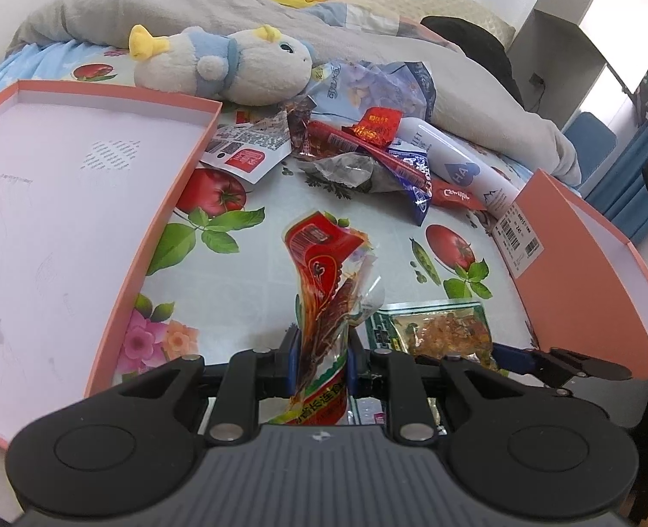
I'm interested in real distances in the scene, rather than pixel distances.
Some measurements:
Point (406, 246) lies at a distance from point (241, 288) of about 17 centimetres.
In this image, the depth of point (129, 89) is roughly 28 centimetres.
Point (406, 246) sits 31 centimetres from the camera.
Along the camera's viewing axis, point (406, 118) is 44 centimetres out.
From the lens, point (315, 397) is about 12 centimetres away.
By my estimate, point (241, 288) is 21 centimetres from the camera.
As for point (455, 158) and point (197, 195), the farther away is point (455, 158).
